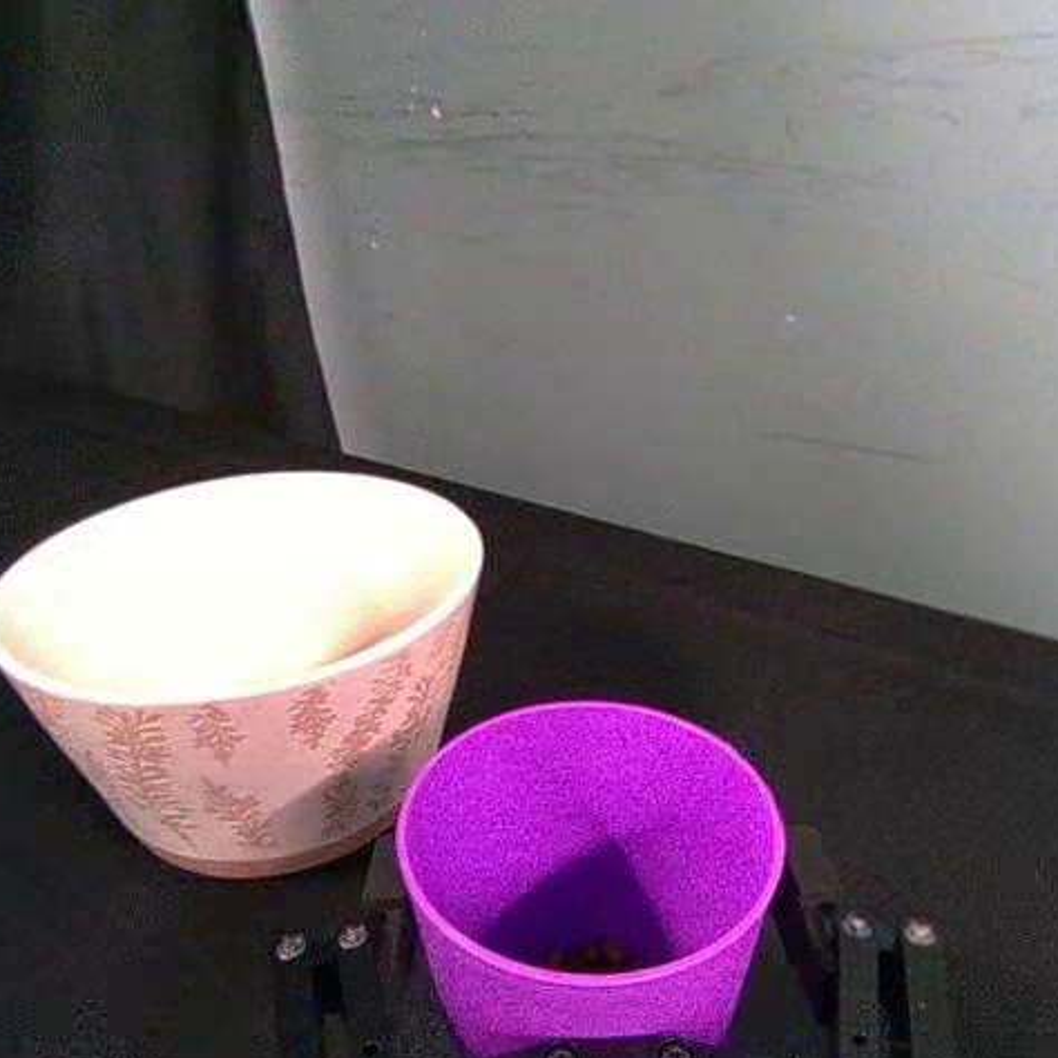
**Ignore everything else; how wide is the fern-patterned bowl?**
10.8 cm

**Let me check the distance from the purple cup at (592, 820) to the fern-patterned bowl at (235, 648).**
18.8 cm

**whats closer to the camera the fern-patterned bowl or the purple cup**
the purple cup

